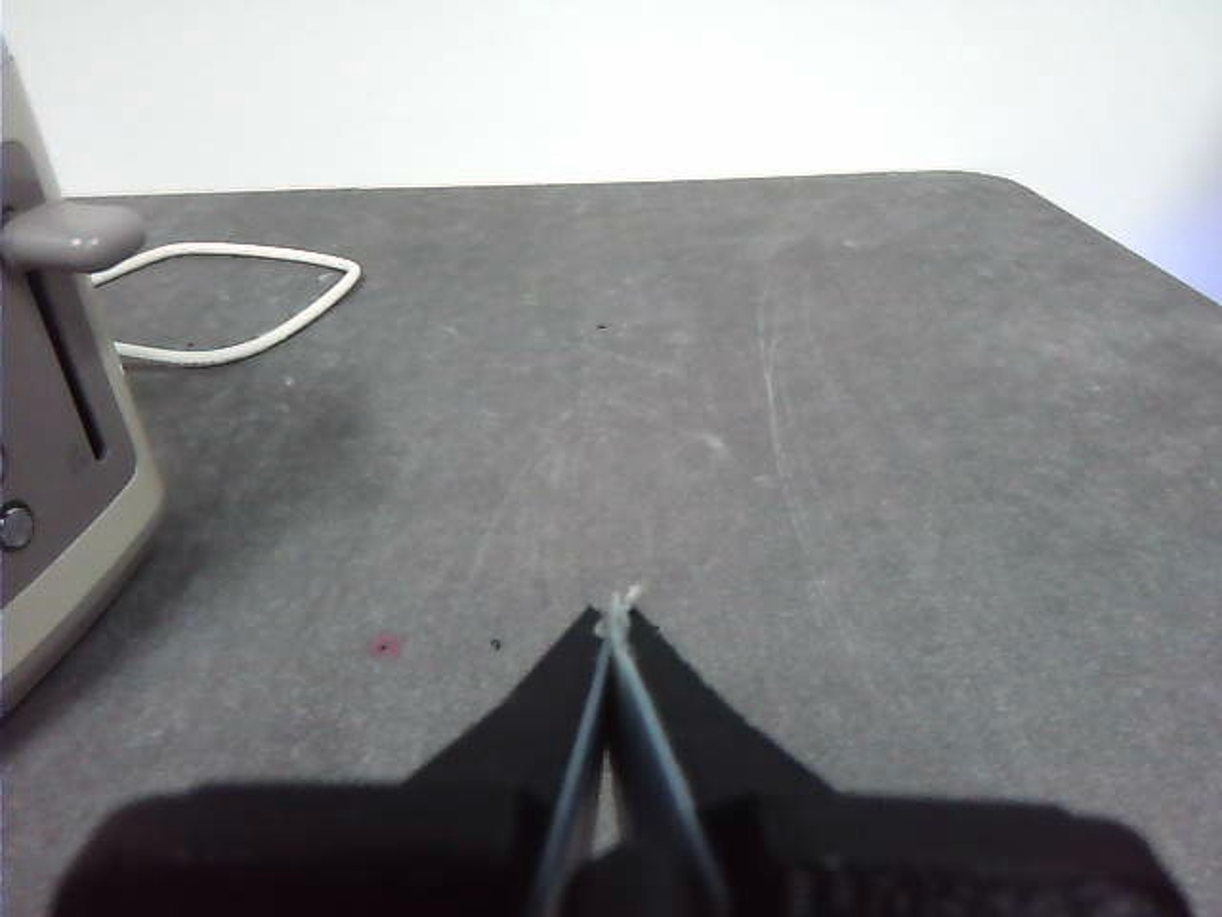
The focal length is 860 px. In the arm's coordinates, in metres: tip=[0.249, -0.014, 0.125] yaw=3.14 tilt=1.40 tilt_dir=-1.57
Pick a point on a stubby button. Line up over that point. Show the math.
Stubby button: at (16, 526)
Going straight down, the gripper lands: below the image
Error right in the image ≈ -0.169 m
Error up in the image ≈ 0.094 m
Image right, in the arm's axes = (cos(yaw), sin(yaw)) = (cos(3.14), sin(3.14)) = (-1.000, 0.002)
Image up, in the arm's axes = (-sin(yaw), cos(yaw)) = (-0.002, -1.000)
Move = error right · image right + error up · image up = -0.169 · (-1.000, 0.002) + 0.094 · (-0.002, -1.000) = (0.169, -0.094) m
Goal = tip + move = (0.249, -0.014) + (0.169, -0.094) = (0.418, -0.108) m
Distance to move = √(0.169² + (-0.094)²) = 0.193 m
Lined up to begin with (within 0.02 m)? 0.193 ≥ 0.02, so no
